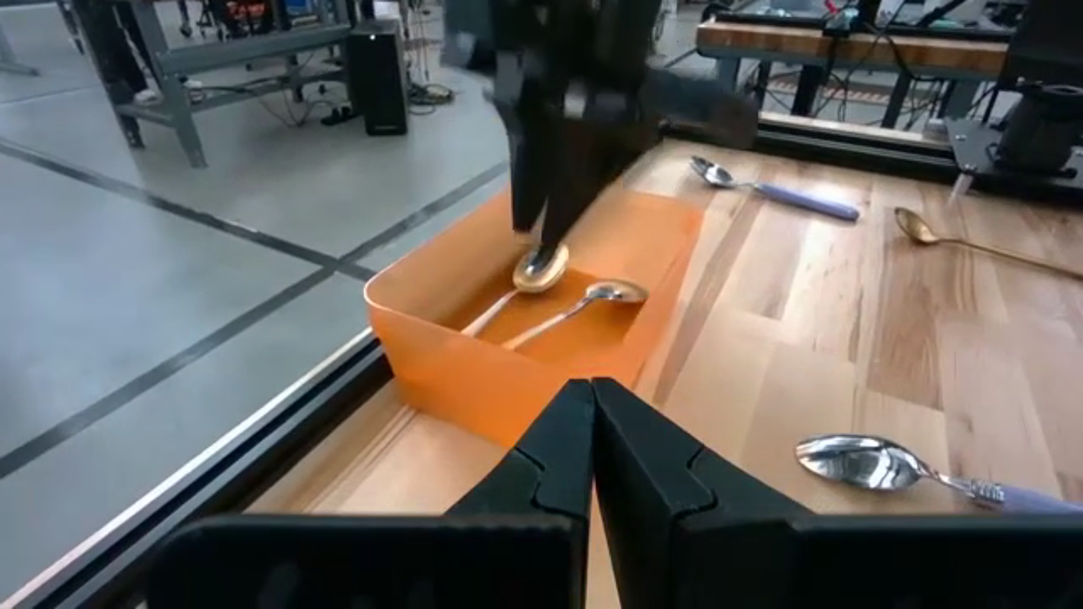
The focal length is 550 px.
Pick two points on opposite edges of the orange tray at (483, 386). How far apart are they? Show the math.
True size ≈ 19.6 cm
Edges: (397, 376), (701, 219)
Apparent size = √((701 − 397)² + (376 − 219)²) = 342 px
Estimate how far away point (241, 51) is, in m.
3.105
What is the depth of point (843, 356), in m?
0.331
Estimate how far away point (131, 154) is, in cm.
305.3
